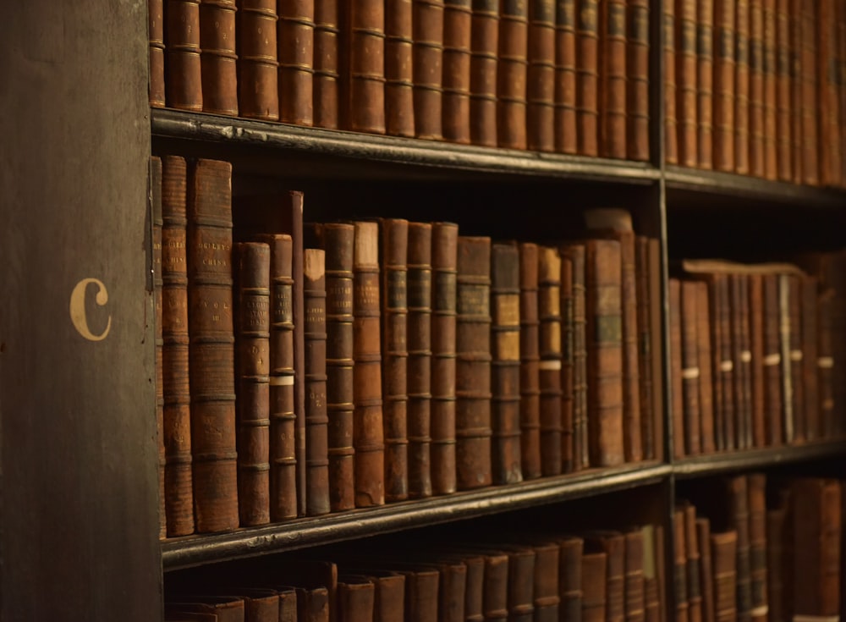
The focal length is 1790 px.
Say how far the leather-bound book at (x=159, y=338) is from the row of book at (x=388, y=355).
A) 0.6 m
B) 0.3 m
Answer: B
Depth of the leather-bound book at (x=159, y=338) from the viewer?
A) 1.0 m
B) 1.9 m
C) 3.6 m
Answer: B
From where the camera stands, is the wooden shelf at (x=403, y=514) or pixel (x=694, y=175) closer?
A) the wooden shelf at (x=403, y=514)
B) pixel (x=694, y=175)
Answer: A
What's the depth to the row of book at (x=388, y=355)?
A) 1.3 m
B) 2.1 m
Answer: B
